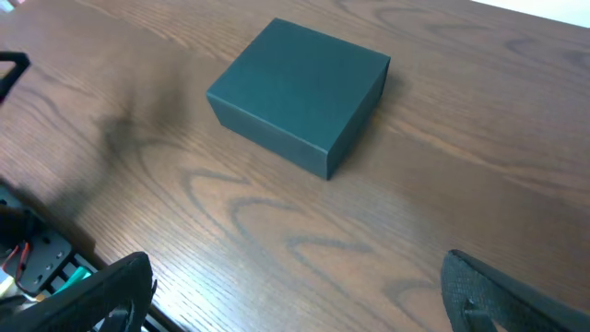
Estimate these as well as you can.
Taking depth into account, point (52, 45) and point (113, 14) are 5.8 inches apart.
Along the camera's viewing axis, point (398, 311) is 13.7 inches out.
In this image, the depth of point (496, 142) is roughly 17.1 inches.
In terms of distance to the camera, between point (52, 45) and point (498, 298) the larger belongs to point (52, 45).
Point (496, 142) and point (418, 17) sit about 11.3 inches from each other.
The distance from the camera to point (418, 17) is 22.3 inches.
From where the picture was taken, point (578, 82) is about 18.3 inches away.
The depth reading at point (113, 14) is 26.6 inches.
